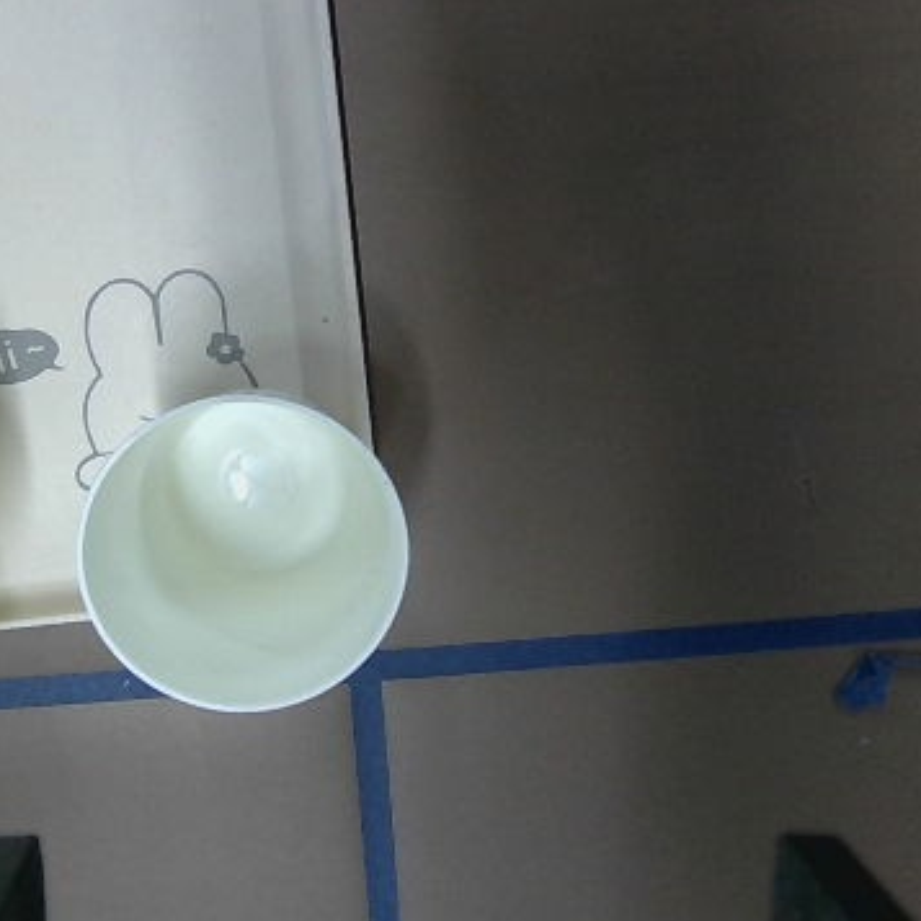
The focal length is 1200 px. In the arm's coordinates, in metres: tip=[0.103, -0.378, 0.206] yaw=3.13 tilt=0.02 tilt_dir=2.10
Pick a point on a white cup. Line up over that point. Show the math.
White cup: pixel (243, 530)
Spot straight below the gripper: (377, 605)
Offset right in the picture ≈ -0.036 m
Offset up in the picture ≈ 0.002 m
Picture right, in the arm's axes = (cos(yaw), sin(yaw)) = (cos(3.13), sin(3.13)) = (-1.000, 0.012)
Picture up, in the arm's axes = (-sin(yaw), cos(yaw)) = (-0.012, -1.000)
Move = offset right × picture right + offset up × picture up = -0.036 × (-1.000, 0.012) + 0.002 × (-0.012, -1.000) = (0.036, -0.002) m
Goal = tip + move = (0.103, -0.378) + (0.036, -0.002) = (0.139, -0.380) m
Length of the move = √(0.036² + (-0.002)²) = 0.036 m
Lined up to begin with (within 0.02 m)? 0.036 ≥ 0.02, so no
